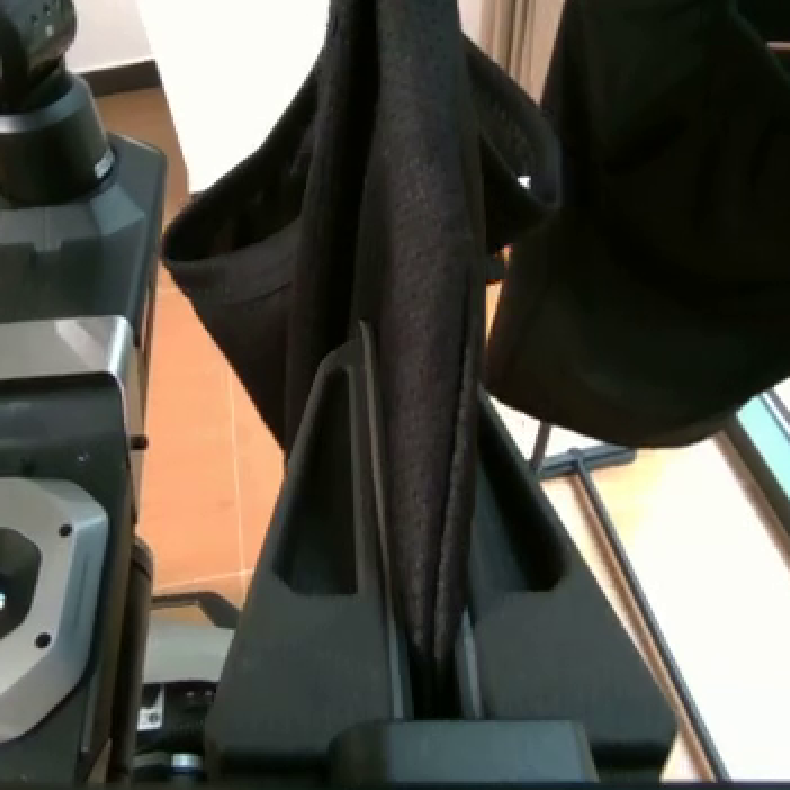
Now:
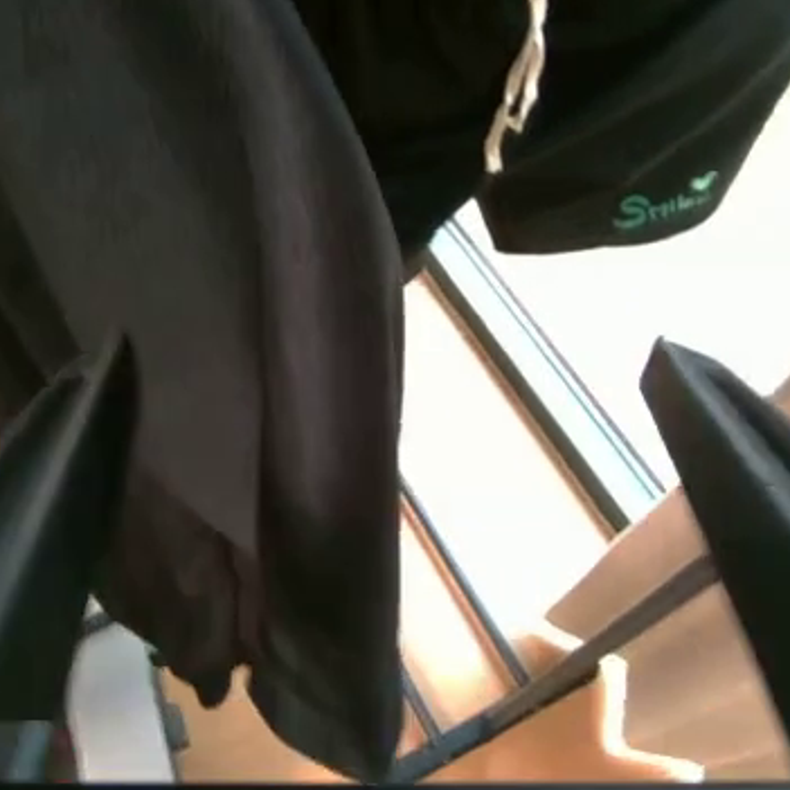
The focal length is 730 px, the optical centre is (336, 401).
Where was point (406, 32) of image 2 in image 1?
[781, 197]
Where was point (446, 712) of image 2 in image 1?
out of view
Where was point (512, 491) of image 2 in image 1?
[787, 674]
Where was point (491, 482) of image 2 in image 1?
[762, 658]
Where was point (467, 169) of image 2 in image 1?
out of view
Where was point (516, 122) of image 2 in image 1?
out of view
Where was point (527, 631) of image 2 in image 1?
out of view
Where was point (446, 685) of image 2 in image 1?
out of view
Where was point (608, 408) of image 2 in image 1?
out of view
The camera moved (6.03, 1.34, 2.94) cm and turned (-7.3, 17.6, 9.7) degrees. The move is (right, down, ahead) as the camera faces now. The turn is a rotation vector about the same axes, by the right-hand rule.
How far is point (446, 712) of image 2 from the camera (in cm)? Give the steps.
Same point in image 1: out of view, so can't triangulate
Estimated depth ≈ 113.2 cm
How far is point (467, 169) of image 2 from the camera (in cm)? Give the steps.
Same point in image 1: out of view, so can't triangulate
Estimated depth ≈ 58.6 cm
